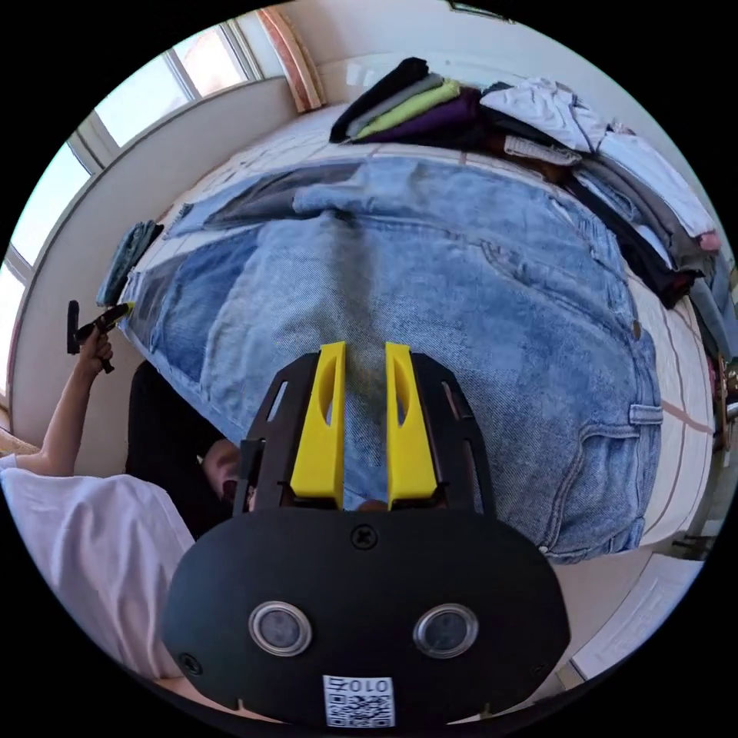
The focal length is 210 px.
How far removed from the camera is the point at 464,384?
13.8cm

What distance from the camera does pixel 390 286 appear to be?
17.5 cm

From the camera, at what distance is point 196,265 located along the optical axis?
0.815 feet

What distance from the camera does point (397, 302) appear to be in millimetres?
170

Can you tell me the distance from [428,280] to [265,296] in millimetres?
156

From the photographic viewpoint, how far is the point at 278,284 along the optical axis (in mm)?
187

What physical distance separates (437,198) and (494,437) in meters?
0.284

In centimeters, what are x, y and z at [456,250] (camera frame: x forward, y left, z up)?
(14.6, -6.8, 10.0)

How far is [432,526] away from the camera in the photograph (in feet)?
0.151

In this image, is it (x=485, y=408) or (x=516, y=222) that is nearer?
(x=485, y=408)

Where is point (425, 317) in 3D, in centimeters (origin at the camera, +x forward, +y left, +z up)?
(16.1, -4.3, 4.7)

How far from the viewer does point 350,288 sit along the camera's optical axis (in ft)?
0.569

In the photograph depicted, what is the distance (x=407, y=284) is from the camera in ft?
0.562

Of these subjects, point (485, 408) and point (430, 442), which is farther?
point (485, 408)

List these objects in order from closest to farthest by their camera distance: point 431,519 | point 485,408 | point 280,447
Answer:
point 431,519 < point 280,447 < point 485,408

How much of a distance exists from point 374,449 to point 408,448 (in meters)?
0.074

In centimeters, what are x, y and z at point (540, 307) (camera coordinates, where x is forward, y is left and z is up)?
(12.2, -12.3, 5.1)

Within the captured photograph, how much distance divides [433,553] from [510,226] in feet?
0.987

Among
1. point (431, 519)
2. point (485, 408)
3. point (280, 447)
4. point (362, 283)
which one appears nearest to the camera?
point (431, 519)

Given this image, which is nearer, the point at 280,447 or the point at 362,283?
the point at 280,447

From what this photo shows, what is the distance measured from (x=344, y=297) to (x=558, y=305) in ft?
0.556

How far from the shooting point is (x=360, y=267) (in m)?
0.181

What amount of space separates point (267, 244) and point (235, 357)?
0.135 metres
